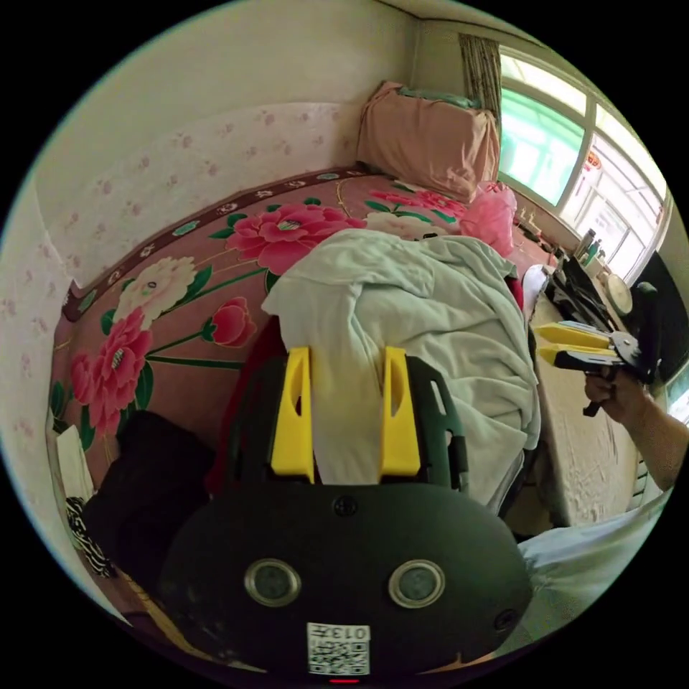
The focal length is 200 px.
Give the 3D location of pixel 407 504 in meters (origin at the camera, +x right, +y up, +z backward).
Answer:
(0.017, -0.043, -0.046)

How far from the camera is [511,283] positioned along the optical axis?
313mm

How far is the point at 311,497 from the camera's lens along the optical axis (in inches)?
1.90

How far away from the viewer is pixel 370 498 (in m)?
0.048

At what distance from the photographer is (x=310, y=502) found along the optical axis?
1.85 inches

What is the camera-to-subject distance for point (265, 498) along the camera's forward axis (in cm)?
4.7

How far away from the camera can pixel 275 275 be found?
1.800ft

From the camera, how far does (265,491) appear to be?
4.9 centimetres

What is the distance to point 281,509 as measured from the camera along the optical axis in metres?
0.044

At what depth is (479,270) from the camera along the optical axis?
0.264 m
